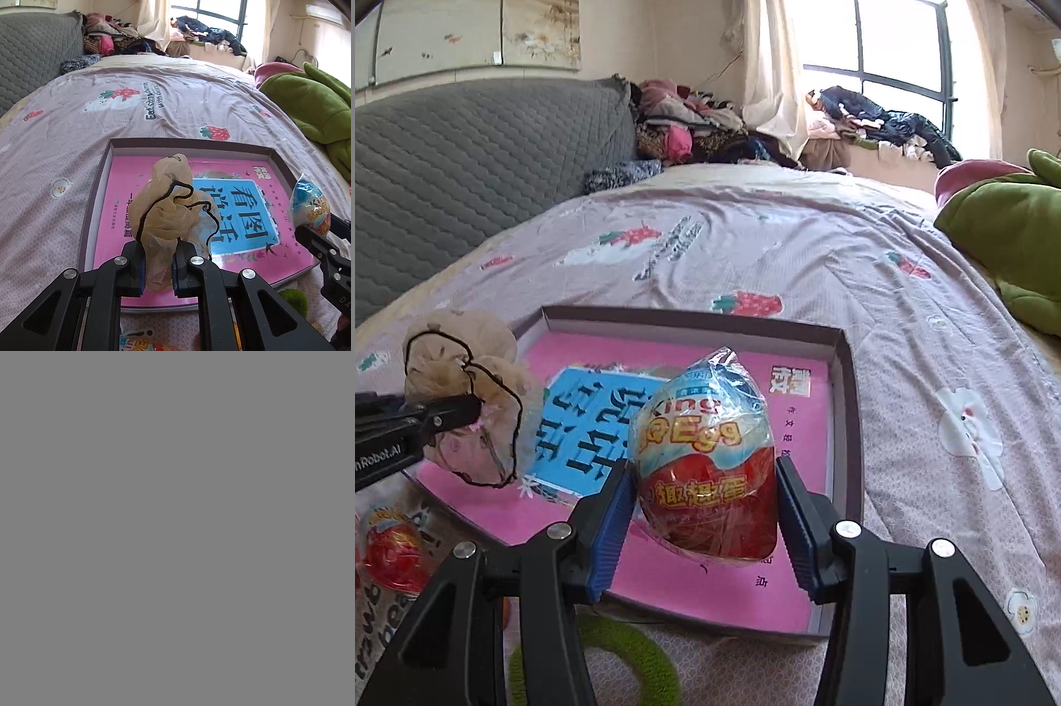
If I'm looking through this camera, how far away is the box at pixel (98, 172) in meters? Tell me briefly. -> Estimated at 0.190 meters.
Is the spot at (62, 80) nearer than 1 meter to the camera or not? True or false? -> True
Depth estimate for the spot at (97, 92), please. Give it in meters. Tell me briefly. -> The spot at (97, 92) sits about 0.414 meters away.
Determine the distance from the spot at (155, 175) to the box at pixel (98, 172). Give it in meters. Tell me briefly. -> approx 0.123 meters
